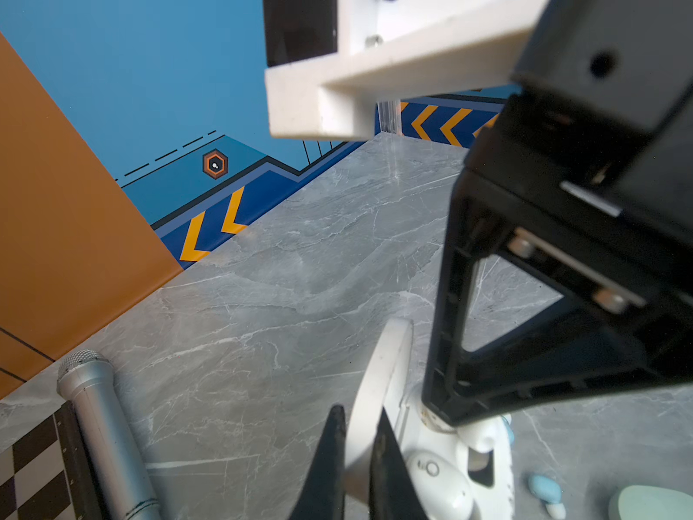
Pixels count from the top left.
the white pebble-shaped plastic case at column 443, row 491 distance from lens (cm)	8
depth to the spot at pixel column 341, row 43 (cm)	8
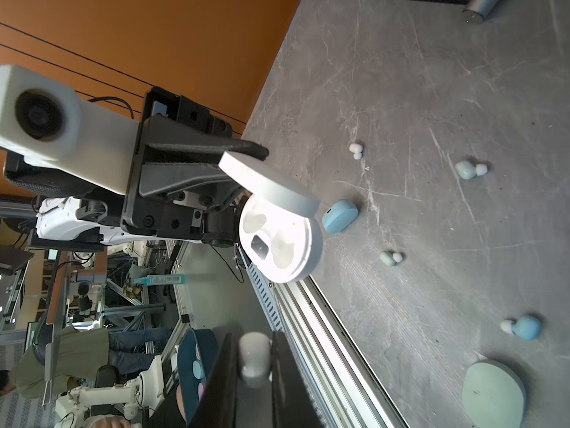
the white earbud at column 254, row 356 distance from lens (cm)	8
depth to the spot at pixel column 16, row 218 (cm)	57
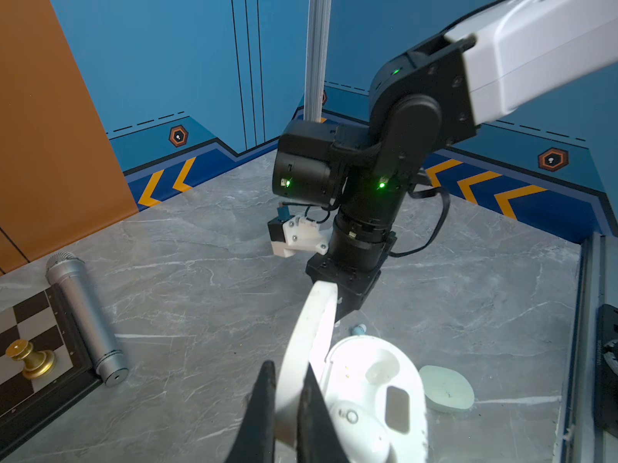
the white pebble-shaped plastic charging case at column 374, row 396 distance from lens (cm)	10
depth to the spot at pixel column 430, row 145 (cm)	19
